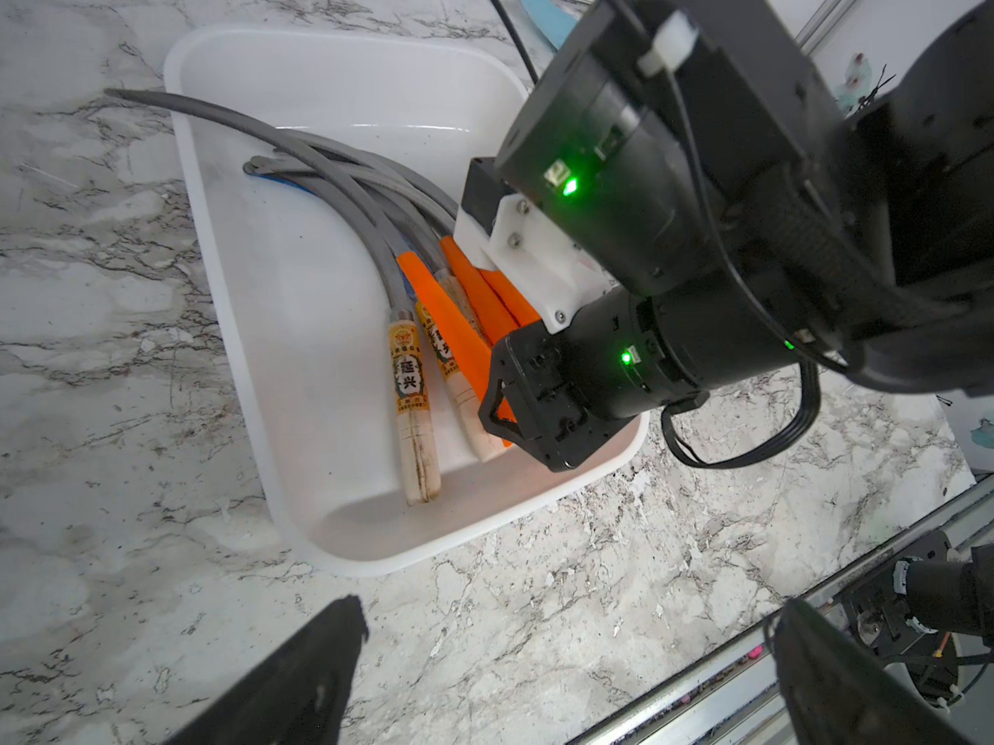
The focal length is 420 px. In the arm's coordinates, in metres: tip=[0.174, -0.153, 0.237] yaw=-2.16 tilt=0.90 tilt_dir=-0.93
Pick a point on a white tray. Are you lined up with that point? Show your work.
White tray: pixel (424, 102)
Going straight down, the gripper lands at: (433, 571)
Error right in the image ≈ -0.049 m
Error up in the image ≈ 0.367 m
Image right, in the arm's axes = (cos(yaw), sin(yaw)) = (cos(-2.16), sin(-2.16)) = (-0.556, -0.831)
Image up, in the arm's axes = (-sin(yaw), cos(yaw)) = (0.831, -0.556)
Move = error right × image right + error up × image up = -0.049 × (-0.556, -0.831) + 0.367 × (0.831, -0.556) = (0.332, -0.163) m
Goal = tip + move = (0.174, -0.153) + (0.332, -0.163) = (0.506, -0.316) m
Distance to move = √(0.332² + (-0.163)²) = 0.370 m
Lined up (within 0.02 m)? 0.370 ≥ 0.02, so no
